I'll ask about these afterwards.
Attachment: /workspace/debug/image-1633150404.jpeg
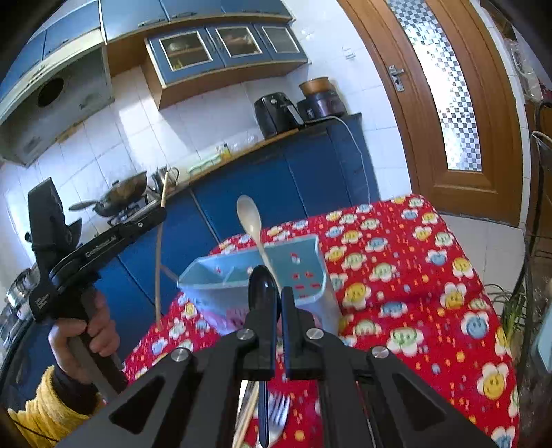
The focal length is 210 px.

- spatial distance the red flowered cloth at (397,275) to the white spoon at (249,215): 21.3 cm.
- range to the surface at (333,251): 36.5 cm.
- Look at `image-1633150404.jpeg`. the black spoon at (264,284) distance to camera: 12.0 cm.
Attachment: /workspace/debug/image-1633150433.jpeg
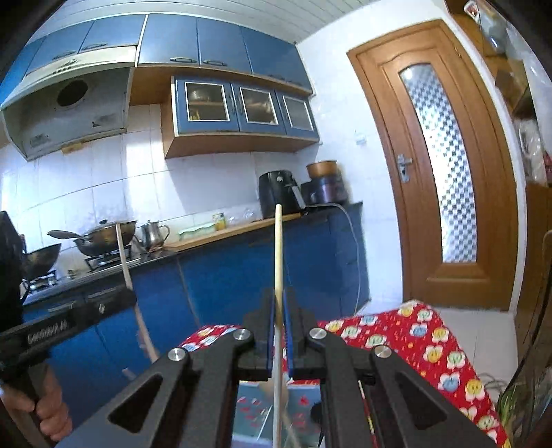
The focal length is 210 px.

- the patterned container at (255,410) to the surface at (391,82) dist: 164.2 cm.
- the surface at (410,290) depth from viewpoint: 125.1 cm.
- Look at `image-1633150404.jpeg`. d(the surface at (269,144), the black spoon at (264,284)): 90.7 cm.
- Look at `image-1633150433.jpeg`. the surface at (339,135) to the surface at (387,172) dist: 46.2 cm.
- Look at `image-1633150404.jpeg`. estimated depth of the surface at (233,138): 129.2 cm.
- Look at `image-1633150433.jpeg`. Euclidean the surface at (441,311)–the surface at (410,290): 28.9 cm.
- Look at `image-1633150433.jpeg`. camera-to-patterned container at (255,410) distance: 17.6 cm.
